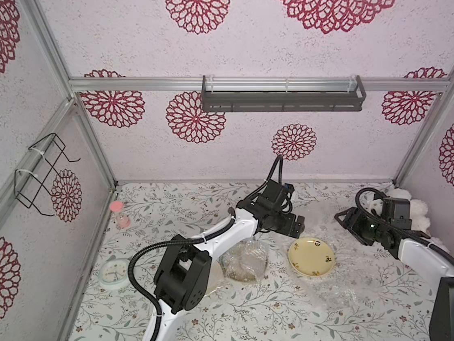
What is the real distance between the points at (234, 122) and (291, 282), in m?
0.58
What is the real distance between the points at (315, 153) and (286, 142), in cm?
13.2
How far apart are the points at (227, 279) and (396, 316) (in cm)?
51.1
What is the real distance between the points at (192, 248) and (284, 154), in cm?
71.7
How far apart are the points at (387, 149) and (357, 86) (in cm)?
33.9
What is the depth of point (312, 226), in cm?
109.5
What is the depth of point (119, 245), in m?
1.05
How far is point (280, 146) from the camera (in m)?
1.16
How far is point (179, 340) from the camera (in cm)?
84.9
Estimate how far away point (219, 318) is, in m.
0.89
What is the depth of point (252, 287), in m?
0.95
